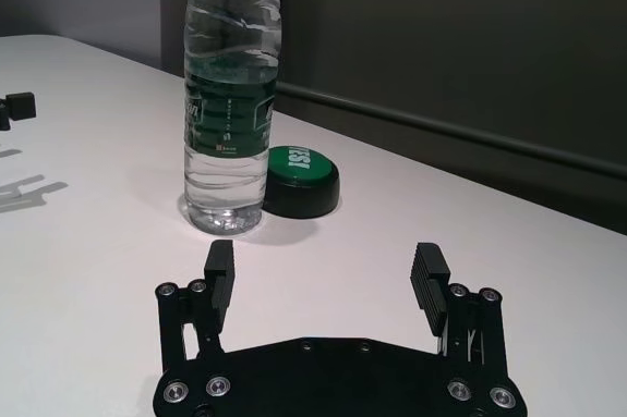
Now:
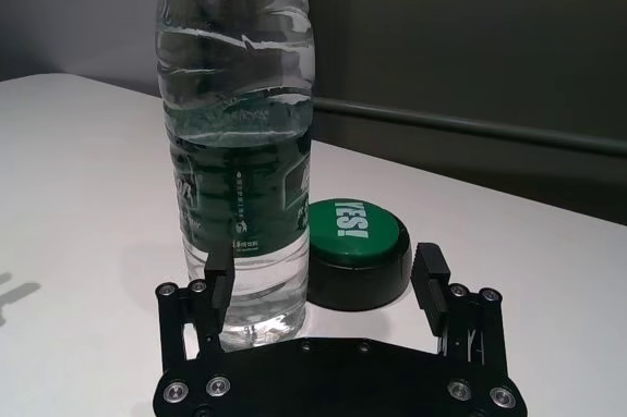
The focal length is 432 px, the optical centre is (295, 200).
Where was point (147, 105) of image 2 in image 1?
[143, 70]
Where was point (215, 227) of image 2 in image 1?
[211, 135]
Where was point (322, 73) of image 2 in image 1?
[293, 65]
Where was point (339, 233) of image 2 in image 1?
[289, 164]
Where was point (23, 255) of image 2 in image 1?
[51, 165]
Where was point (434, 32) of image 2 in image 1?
[391, 39]
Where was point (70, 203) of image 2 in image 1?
[82, 136]
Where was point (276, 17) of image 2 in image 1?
[260, 10]
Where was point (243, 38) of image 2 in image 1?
[241, 21]
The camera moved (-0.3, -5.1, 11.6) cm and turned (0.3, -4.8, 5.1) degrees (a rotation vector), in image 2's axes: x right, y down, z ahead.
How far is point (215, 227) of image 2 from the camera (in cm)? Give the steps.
Same point in image 1: (211, 135)
Lens distortion: small
Corrected for the turn = (211, 135) rotated by (-0.3, 4.8, -5.1) degrees = (243, 144)
Disparity in y = 144 - 227 = -83 px
Pixels from centre = 144 - 200 = -56 px
Depth = (focal length * move down - pixels from centre * move ahead) / disparity = (432 * (-5.1) - (-56) * 11.6) / (-83) = (-2203.2 - (-649.6)) / (-83) = -1553.6 / (-83) = 18.7 cm
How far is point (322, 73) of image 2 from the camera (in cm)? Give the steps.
Same point in image 1: (293, 65)
Lens distortion: small
Corrected for the turn = (293, 65) rotated by (-0.3, 4.8, -5.1) degrees = (317, 66)
Disparity in y = 66 - 73 = -7 px, too small to triangulate
Estimated depth ≈ 89.2 cm
